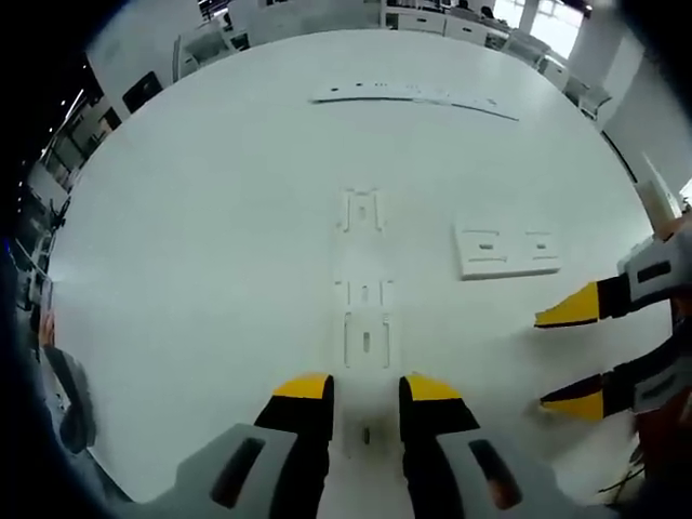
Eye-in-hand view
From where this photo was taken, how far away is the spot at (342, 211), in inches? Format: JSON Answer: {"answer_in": 6.6}
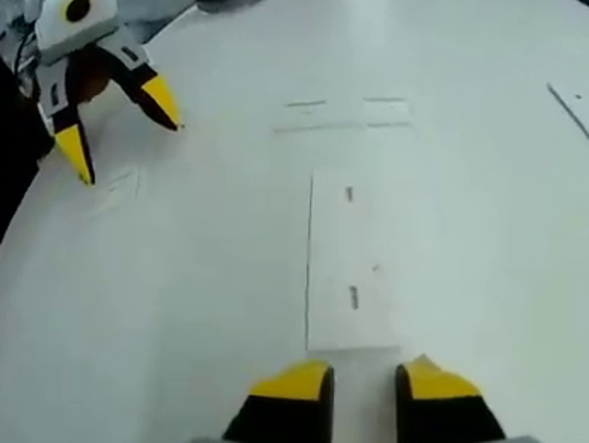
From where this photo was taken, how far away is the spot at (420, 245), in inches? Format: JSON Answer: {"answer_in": 6.0}
